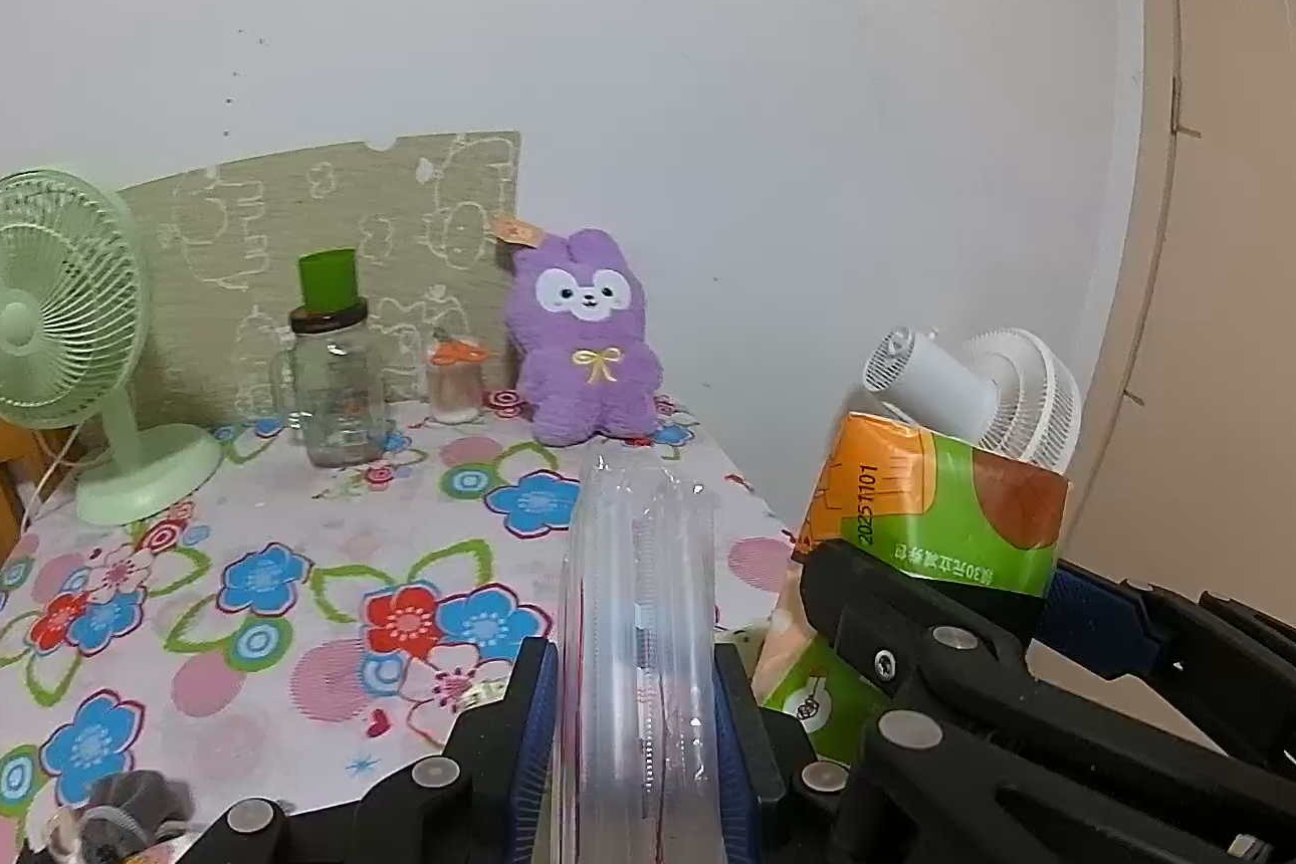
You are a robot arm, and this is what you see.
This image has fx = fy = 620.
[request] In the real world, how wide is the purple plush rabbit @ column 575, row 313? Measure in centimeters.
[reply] around 11.9 centimeters
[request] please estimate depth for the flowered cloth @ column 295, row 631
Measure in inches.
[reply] around 13.6 inches
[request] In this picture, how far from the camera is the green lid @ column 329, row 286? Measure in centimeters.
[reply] around 44.6 centimeters
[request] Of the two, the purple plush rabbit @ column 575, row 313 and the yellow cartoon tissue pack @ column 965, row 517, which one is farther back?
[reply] the purple plush rabbit
